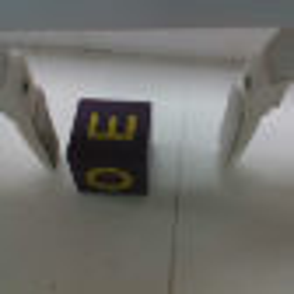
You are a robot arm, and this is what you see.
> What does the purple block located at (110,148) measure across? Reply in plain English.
The span of the purple block located at (110,148) from edge to edge is 0.033m.
